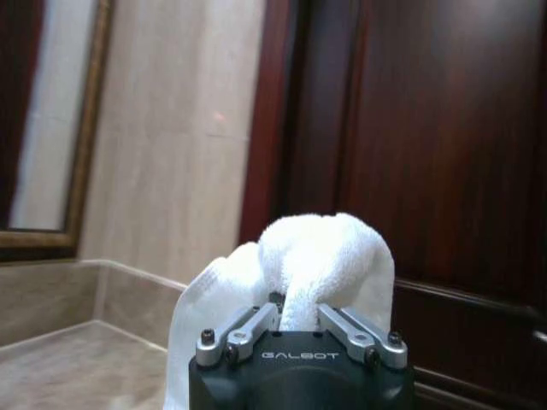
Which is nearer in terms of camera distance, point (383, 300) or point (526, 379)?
point (383, 300)

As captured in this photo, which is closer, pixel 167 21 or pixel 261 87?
pixel 261 87

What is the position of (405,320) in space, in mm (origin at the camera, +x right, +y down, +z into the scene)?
(290, 193, 623)

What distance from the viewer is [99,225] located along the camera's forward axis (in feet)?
2.398

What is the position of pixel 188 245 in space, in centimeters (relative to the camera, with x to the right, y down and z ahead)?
(-22.2, 7.2, 69.4)

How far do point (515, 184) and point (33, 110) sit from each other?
4.310ft

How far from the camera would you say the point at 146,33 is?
2.618 ft

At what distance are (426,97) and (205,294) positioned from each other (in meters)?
0.646

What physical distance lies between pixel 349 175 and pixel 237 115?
300 mm

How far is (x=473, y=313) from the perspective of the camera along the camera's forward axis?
58.5 centimetres

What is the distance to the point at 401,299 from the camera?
2.058 ft

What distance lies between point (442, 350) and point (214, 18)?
82.0cm

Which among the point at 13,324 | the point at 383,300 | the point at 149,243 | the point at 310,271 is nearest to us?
the point at 310,271

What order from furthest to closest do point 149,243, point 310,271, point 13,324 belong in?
1. point 149,243
2. point 13,324
3. point 310,271

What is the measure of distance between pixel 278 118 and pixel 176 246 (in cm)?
35.0

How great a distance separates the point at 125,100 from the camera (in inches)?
31.06

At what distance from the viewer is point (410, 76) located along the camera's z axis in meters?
0.665

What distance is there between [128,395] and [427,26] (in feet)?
2.862

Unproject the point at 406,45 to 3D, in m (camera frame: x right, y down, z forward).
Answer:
(0.316, -0.295, 0.674)

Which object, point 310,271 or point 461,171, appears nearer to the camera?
point 310,271

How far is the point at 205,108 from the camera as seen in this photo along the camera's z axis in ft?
2.363

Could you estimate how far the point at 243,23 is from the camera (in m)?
0.713

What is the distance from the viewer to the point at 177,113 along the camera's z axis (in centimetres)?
74.3
